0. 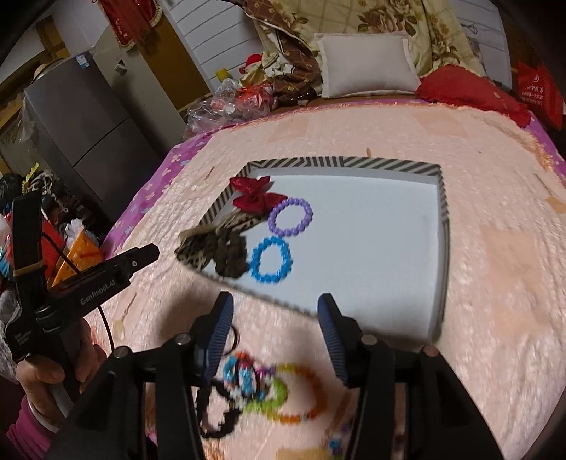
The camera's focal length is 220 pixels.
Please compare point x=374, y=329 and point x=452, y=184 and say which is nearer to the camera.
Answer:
point x=374, y=329
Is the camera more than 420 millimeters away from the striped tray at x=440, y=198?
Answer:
no
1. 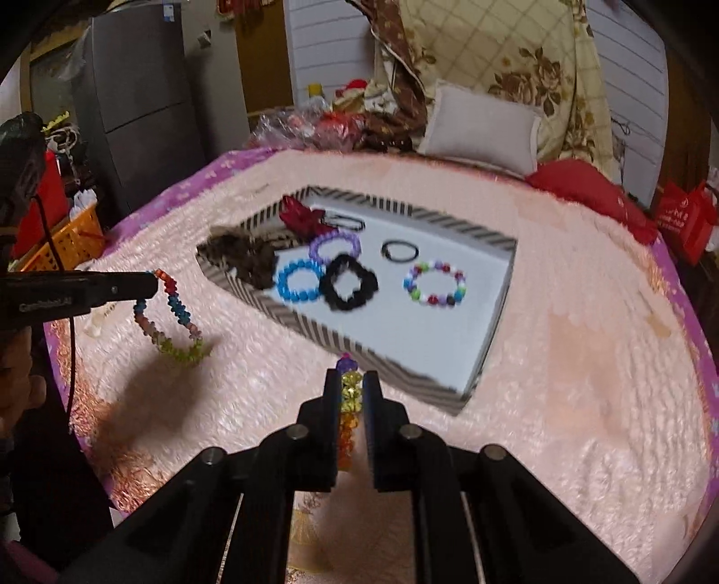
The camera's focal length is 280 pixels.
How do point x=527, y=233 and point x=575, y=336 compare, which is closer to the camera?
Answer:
point x=575, y=336
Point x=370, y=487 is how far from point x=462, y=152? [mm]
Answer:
roughly 925 millimeters
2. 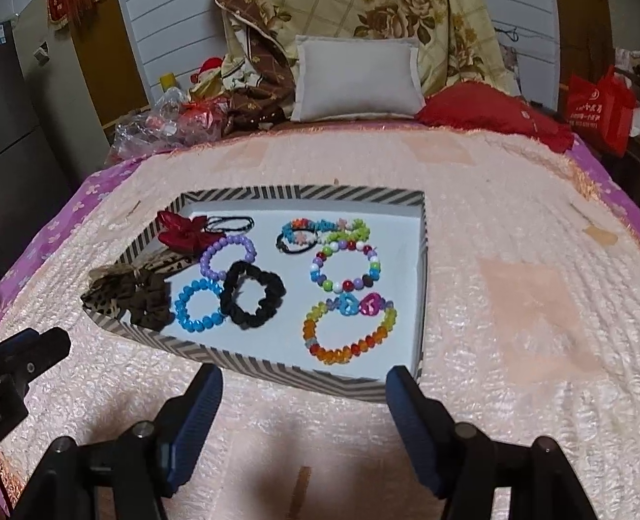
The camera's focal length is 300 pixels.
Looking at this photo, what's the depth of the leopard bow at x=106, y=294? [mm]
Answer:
roughly 268 millimeters
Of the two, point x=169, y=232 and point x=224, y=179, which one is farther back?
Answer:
point x=224, y=179
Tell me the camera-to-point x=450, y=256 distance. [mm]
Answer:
roughly 287 millimeters
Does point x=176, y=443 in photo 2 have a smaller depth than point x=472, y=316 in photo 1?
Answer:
yes
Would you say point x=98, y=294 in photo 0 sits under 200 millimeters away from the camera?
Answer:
yes
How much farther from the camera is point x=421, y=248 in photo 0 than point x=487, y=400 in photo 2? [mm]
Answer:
27 millimeters
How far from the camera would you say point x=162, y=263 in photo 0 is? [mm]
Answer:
roughly 368 millimeters
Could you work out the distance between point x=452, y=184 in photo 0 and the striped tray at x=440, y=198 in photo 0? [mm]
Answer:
roughly 72 millimeters
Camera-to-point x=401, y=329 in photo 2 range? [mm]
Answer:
roughly 228 millimeters
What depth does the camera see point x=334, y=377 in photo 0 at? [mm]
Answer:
roughly 163 millimeters
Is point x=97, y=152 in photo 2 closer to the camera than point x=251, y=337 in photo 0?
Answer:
no
